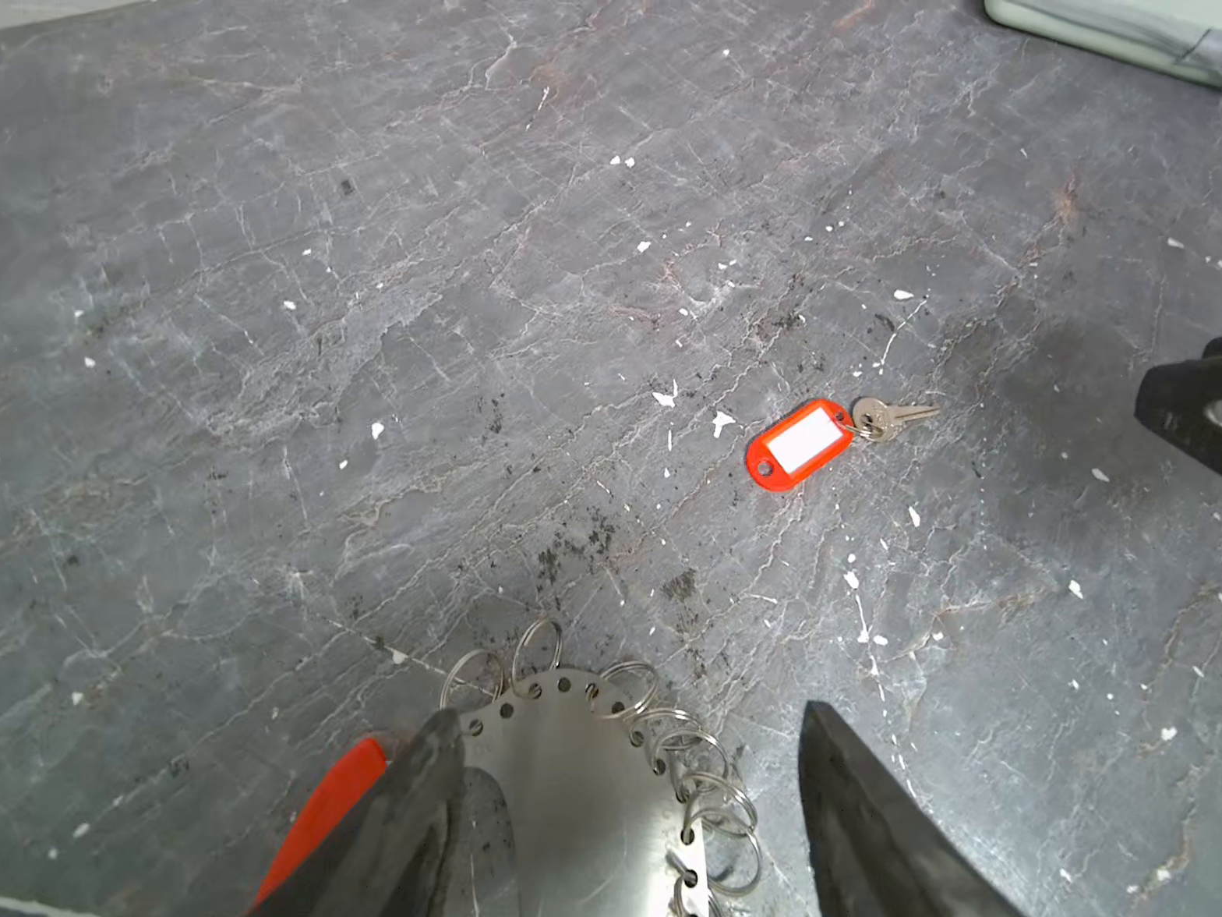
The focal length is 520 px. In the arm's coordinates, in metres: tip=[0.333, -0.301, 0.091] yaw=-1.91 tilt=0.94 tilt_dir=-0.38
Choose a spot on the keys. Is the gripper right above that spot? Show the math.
Keys: at (799, 442)
Spot straight below the gripper: (613, 740)
Error right in the image ~ 0.072 m
Error up in the image ~ 0.097 m
Image right, in the arm's axes = (cos(yaw), sin(yaw)) = (cos(-1.91), sin(-1.91)) = (-0.333, -0.943)
Image up, in the arm's axes = (-sin(yaw), cos(yaw)) = (0.943, -0.333)
Move = error right * image right + error up * image up = 0.072 * (-0.333, -0.943) + 0.097 * (0.943, -0.333) = (0.067, -0.100) m
Target = tip + move = (0.333, -0.301) + (0.067, -0.100) = (0.400, -0.401) m
Distance to move = sqrt(0.067**2 + (-0.100)**2) = 0.120 m
Lined up (within 0.02 m)? 0.120 >= 0.02, so no
